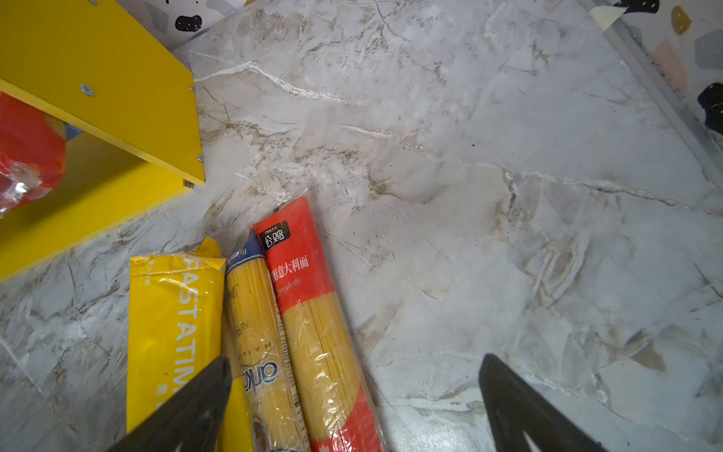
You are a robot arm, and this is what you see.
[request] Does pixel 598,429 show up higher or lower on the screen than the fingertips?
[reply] lower
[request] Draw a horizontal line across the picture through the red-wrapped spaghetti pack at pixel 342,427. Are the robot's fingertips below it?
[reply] no
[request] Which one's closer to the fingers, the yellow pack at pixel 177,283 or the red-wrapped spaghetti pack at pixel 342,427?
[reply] red-wrapped spaghetti pack
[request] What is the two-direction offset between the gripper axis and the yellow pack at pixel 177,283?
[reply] left by 0.168 m / down by 0.069 m
